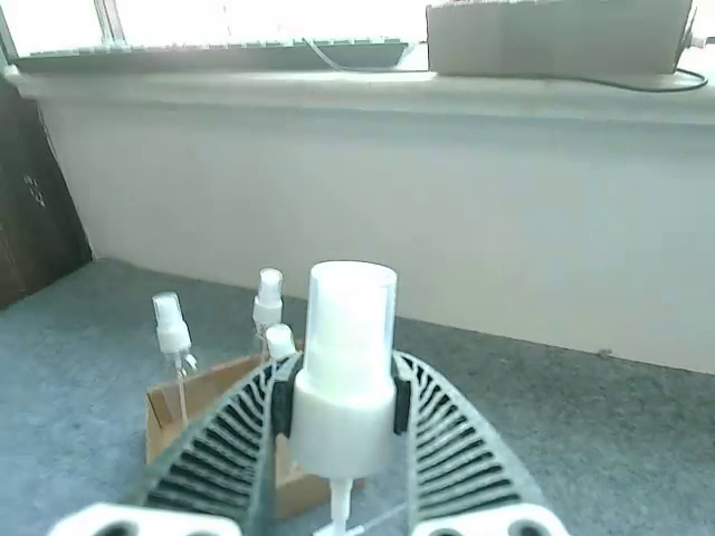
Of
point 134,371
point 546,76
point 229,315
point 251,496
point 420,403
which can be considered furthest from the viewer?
point 229,315

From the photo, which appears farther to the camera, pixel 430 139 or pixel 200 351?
pixel 200 351

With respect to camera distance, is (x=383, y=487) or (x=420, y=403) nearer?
(x=420, y=403)

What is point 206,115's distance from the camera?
57.8 cm

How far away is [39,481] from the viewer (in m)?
0.43

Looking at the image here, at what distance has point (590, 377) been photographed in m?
0.48

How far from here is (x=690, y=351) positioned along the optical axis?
46.9 cm

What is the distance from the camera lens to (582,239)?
0.46 metres

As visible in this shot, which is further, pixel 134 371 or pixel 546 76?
pixel 134 371

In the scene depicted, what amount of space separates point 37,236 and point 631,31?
757 millimetres

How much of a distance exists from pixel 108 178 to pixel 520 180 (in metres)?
0.56

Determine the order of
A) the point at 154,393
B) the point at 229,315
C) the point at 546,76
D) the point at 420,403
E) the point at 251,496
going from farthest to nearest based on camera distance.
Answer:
the point at 229,315 > the point at 154,393 > the point at 546,76 > the point at 420,403 > the point at 251,496

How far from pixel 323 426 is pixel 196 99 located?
0.52 metres

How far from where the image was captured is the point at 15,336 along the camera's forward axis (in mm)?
620

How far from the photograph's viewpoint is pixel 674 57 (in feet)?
1.15

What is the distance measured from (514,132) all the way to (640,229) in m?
0.14

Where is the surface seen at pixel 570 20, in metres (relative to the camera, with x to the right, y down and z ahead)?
(0.143, -0.178, 0.362)

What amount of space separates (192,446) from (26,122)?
0.76m

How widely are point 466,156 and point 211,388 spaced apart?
1.057ft

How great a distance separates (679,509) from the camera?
0.36 m

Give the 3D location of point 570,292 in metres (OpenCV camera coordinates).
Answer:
(0.195, 0.023, 0.491)

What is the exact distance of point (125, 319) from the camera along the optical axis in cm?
63.5

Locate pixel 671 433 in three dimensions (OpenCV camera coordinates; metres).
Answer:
(0.250, 0.137, 0.418)
